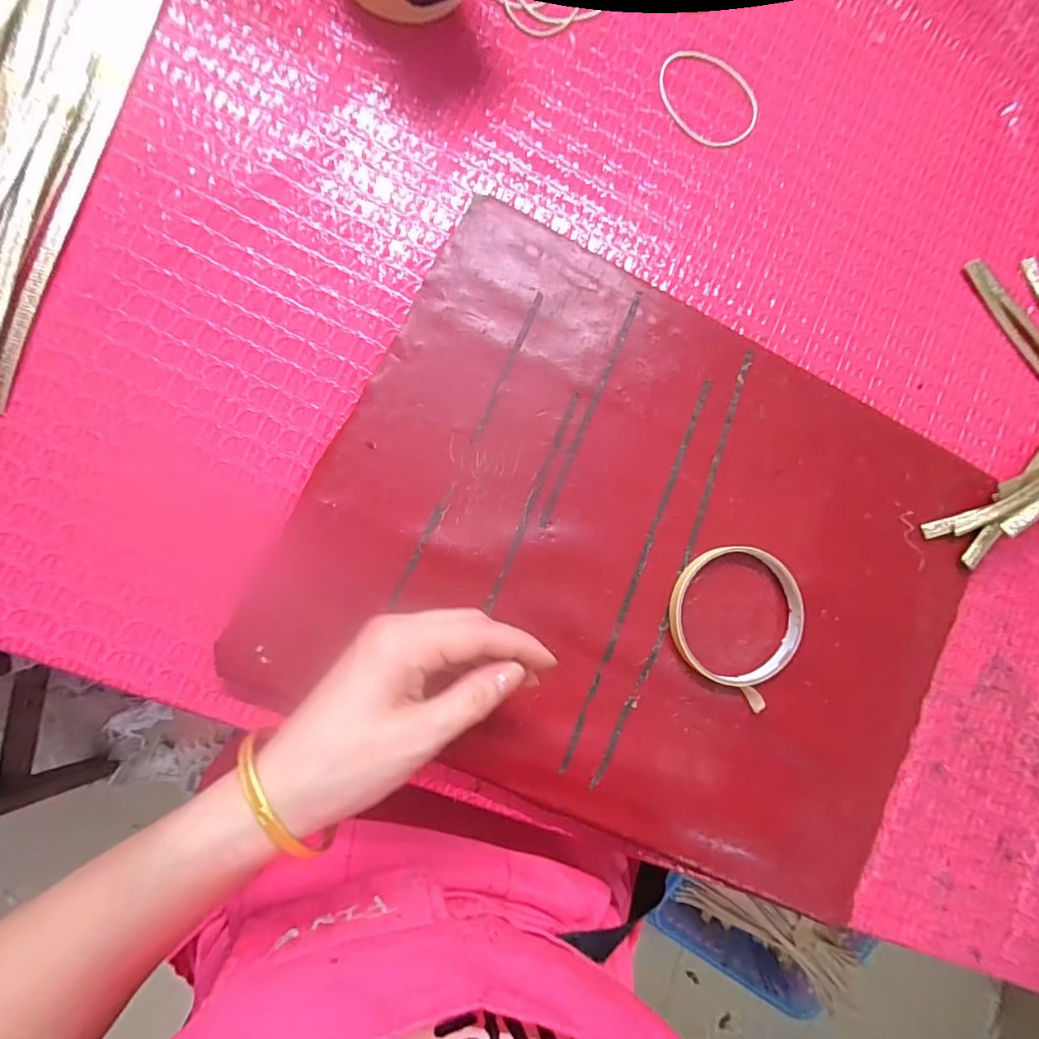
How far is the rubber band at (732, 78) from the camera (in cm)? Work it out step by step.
Opposite edges: (660, 99), (757, 99)
Actual size: about 6.6 cm
Size in the image = 757 - 660 = 97 px
Focal length: about 520 px
Depth = focal length * actual size / size in the image = 520 * 6.6 / 97 = 35.4 cm
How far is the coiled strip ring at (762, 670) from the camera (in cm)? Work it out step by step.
Opposite edges: (770, 553), (701, 677)
Actual size: about 8.5 cm
Size in the image = sqrt((770 - 701)^2 + (677 - 553)^2) = 142 px
Depth = focal length * actual size / size in the image = 520 * 8.5 / 142 = 31.1 cm
